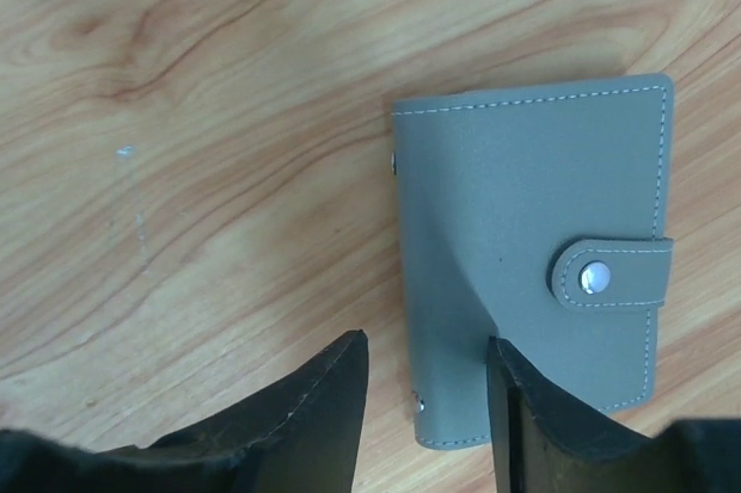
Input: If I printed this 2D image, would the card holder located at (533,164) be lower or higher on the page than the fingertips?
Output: higher
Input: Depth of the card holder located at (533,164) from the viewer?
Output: ~5.3 inches
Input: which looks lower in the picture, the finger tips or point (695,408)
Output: point (695,408)
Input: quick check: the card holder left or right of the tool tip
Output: right
